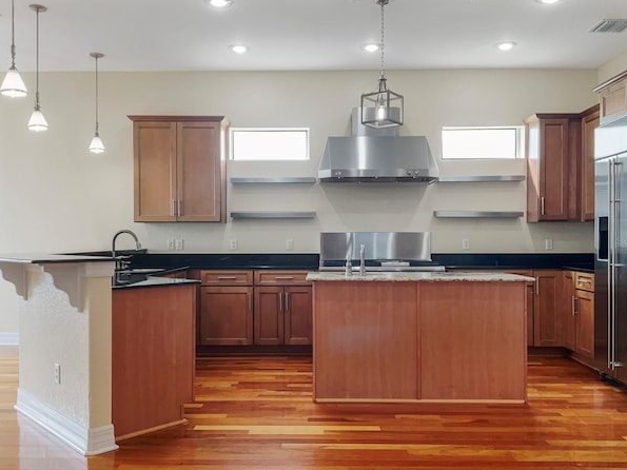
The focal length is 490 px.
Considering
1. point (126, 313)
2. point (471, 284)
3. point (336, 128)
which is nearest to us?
point (126, 313)

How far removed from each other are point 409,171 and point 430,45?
1.20 metres

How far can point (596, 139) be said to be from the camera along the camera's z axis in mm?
3954

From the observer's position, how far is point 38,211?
5.47 metres

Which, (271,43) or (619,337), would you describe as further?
(271,43)

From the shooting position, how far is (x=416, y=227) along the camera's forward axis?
542 centimetres

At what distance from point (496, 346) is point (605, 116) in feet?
7.34

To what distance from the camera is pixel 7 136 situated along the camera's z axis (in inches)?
215

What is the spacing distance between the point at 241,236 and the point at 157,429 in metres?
2.78

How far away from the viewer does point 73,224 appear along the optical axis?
18.0 feet

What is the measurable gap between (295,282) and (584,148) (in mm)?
3225

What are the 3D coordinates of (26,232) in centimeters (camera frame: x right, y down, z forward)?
(-317, -3, 546)

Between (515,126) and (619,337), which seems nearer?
(619,337)

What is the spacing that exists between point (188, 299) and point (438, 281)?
1.68 metres

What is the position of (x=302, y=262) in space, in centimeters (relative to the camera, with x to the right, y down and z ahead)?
(-12, 31, 539)

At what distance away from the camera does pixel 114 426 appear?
278cm

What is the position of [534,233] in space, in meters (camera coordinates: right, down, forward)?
(2.44, -0.02, 5.37)

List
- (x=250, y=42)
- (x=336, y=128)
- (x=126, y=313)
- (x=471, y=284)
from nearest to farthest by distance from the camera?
(x=126, y=313) → (x=471, y=284) → (x=250, y=42) → (x=336, y=128)

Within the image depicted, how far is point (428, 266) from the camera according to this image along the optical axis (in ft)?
16.9

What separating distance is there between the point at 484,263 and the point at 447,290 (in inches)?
83.9

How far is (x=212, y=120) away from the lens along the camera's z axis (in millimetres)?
5089

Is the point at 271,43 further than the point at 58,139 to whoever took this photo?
No

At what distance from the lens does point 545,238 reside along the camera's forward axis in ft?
17.6
